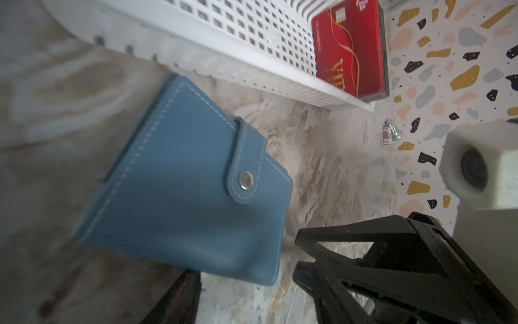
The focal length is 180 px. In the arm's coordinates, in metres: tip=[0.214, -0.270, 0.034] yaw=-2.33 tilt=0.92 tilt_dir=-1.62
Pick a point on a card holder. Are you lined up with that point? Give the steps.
Card holder: pixel (182, 196)
Going straight down, the gripper lands at: (244, 270)
Error right in the image ≈ -0.034 m
Error up in the image ≈ 0.039 m
Image right, in the arm's axes = (cos(yaw), sin(yaw)) = (cos(-2.33), sin(-2.33)) = (-0.688, -0.725)
Image up, in the arm's axes = (-sin(yaw), cos(yaw)) = (0.725, -0.688)
Move = error right · image right + error up · image up = -0.034 · (-0.688, -0.725) + 0.039 · (0.725, -0.688) = (0.052, -0.002) m
Goal = tip + move = (0.214, -0.270) + (0.052, -0.002) = (0.266, -0.272) m
Length of the move = √(0.052² + (-0.002)²) = 0.052 m
Lined up (within 0.02 m)? 0.052 ≥ 0.02, so no
